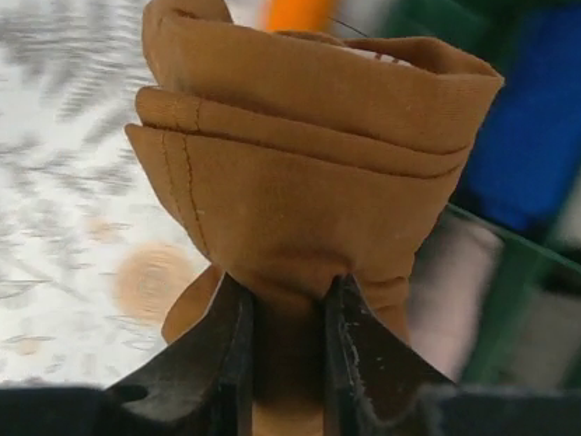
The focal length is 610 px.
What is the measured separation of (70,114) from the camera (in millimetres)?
324

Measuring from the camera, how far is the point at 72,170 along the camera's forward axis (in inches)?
12.91

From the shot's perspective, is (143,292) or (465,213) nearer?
(465,213)

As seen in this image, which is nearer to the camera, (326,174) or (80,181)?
(326,174)

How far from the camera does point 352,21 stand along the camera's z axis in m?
0.333

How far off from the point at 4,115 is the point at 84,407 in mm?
326

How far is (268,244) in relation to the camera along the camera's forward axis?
0.120m

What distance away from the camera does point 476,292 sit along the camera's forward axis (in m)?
0.307

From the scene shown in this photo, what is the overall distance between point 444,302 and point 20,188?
0.759 ft

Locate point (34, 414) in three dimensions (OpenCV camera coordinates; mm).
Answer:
(-14, 11, 33)

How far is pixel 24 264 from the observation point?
33.1 cm

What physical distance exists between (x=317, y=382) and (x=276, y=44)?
2.77 inches

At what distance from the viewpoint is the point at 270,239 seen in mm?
120

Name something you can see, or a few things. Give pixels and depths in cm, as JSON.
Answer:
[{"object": "underwear", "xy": [310, 139], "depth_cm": 11.4}]

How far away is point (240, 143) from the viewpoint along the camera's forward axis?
114 mm

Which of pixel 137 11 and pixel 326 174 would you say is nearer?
pixel 326 174

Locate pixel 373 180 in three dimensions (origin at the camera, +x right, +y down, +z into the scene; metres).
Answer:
(0.016, -0.008, 0.119)

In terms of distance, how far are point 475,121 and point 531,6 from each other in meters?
0.207
